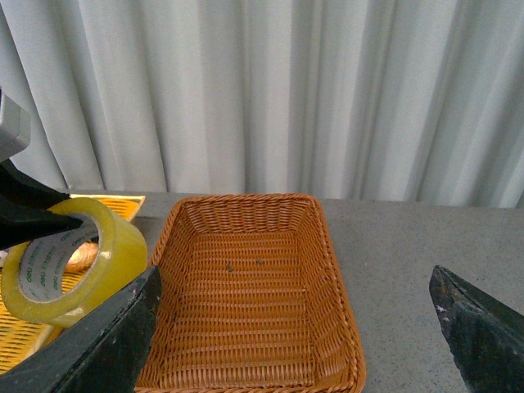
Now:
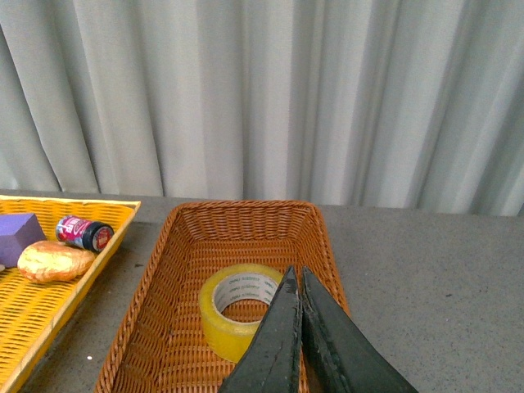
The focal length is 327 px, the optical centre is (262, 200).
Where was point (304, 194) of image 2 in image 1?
[305, 188]
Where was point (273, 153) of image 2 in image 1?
[274, 148]
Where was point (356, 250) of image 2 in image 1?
[356, 242]
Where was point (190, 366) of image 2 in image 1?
[194, 350]
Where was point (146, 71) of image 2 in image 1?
[149, 69]
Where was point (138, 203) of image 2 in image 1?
[143, 197]
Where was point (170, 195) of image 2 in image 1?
[174, 190]
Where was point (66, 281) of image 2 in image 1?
[74, 272]
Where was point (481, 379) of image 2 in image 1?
hidden
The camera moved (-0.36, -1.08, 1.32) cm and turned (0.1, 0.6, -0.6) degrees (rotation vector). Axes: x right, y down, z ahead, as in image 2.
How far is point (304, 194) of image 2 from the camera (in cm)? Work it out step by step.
Same point in image 1: (305, 188)
Lens distortion: small
Without the rotation = (305, 188) rotated by (-0.1, -0.6, 0.6) degrees = (302, 189)
Disparity in y = 189 - 194 = -5 px, too small to triangulate
Depth by eye ≈ 71.0 cm
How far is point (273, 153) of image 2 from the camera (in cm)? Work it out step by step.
Same point in image 1: (274, 148)
Lens distortion: small
Without the rotation = (274, 148) rotated by (-0.1, -0.6, 0.6) degrees = (271, 149)
Disparity in y = 149 - 153 = -4 px, too small to triangulate
Depth by eye ≈ 63.5 cm
